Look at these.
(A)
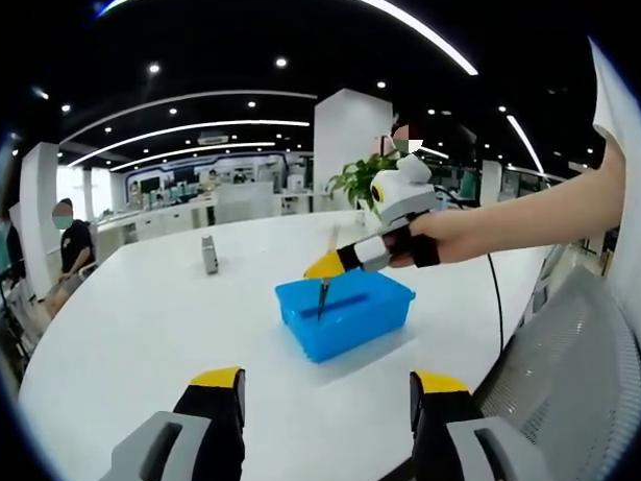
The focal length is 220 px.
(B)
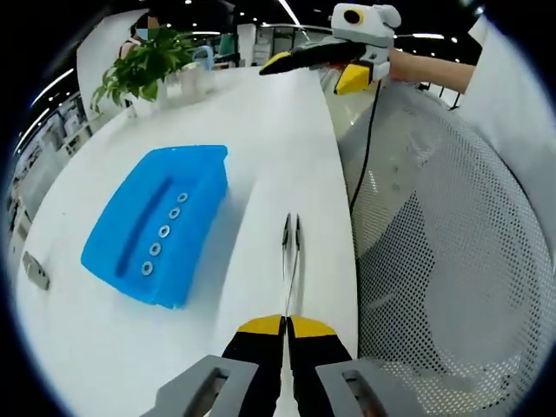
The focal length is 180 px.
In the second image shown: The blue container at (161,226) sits 17 centimetres from the camera.
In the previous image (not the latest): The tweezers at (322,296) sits 26 centimetres from the camera.
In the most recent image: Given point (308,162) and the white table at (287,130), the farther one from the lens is the white table at (287,130).
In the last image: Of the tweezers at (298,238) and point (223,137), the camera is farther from point (223,137).
